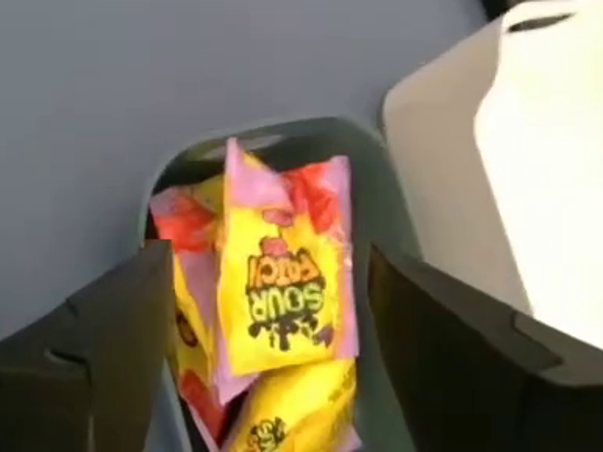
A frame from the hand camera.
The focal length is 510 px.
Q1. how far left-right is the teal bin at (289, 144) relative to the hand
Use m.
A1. right: 0.012

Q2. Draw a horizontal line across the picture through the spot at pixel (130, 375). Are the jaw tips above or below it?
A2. above

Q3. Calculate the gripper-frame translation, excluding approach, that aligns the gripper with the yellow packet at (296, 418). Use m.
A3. right: 0.013 / down: 0.086

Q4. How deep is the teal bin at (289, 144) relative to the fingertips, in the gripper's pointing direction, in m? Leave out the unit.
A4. 0.085

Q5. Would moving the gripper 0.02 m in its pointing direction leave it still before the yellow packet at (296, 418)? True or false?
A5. true

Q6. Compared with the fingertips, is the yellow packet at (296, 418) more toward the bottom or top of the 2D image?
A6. bottom

